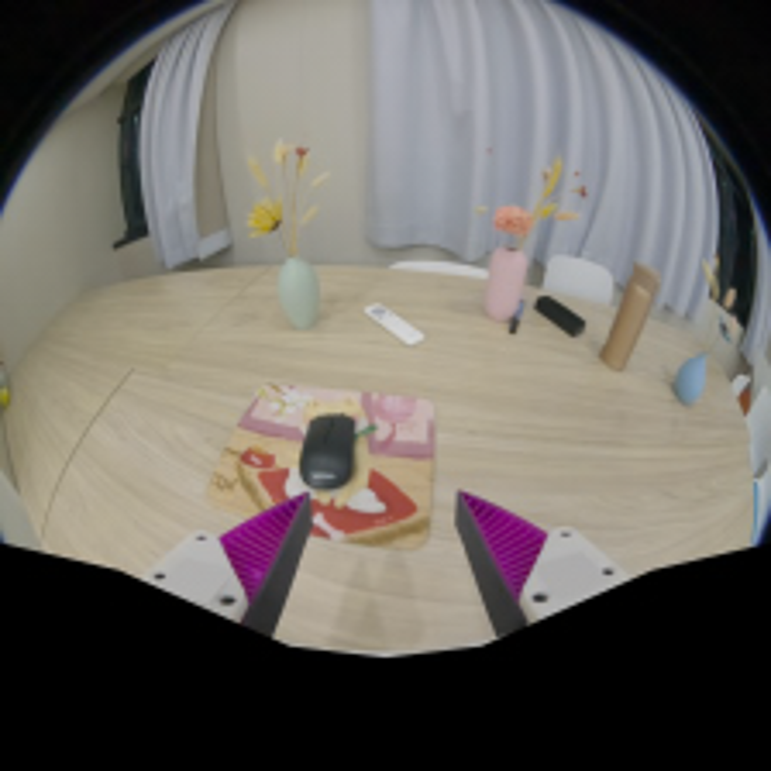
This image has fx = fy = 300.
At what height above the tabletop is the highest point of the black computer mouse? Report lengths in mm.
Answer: Roughly 38 millimeters
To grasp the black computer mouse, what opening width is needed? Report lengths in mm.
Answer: Roughly 55 millimeters
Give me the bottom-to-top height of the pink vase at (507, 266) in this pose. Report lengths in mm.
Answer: Roughly 145 millimeters
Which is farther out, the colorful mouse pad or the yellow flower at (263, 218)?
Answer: The yellow flower
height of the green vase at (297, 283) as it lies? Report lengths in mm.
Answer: Roughly 130 millimeters
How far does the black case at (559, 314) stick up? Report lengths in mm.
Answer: Roughly 34 millimeters
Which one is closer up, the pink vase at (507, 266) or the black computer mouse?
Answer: The black computer mouse
